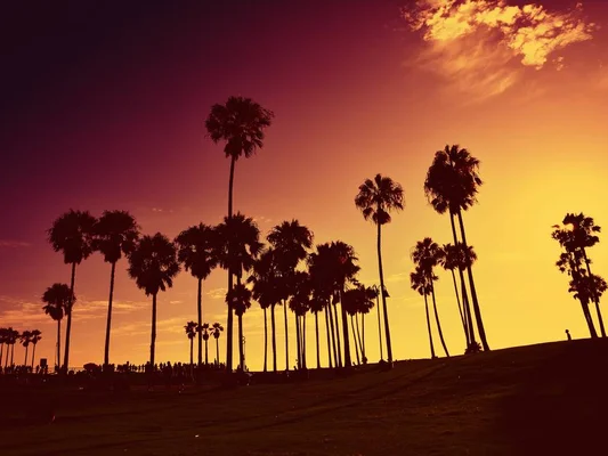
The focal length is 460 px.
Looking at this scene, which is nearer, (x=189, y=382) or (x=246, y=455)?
(x=246, y=455)

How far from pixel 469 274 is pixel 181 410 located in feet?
97.1

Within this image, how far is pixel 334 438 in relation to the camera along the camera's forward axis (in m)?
15.6

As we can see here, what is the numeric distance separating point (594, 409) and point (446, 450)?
27.4ft

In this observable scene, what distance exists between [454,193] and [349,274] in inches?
763

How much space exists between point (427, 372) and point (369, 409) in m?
14.1

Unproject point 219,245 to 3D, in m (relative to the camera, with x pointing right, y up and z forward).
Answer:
(-10.18, -2.12, 55.09)

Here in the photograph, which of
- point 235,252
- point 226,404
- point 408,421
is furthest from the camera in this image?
point 235,252

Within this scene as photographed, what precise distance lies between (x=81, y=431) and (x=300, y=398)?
1424 centimetres

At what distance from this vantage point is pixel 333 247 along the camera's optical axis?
59.2 meters

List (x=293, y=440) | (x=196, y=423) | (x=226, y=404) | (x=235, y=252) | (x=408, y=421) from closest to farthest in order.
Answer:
(x=293, y=440)
(x=408, y=421)
(x=196, y=423)
(x=226, y=404)
(x=235, y=252)

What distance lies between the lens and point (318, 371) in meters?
65.8

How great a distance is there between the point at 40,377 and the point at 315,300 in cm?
4029

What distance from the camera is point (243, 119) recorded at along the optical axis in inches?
1807

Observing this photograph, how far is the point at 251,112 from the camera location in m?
46.0

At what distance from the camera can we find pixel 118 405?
32638mm

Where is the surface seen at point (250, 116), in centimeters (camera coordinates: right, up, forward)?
(-539, 1119, 4600)

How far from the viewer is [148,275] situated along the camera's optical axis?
195 feet

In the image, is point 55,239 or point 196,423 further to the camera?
point 55,239

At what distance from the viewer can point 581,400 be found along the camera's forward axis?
1904cm

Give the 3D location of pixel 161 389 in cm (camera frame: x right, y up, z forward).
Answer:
(-1376, -1556, 4407)

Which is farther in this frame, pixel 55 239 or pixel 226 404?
pixel 55 239

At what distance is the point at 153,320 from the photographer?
184 feet
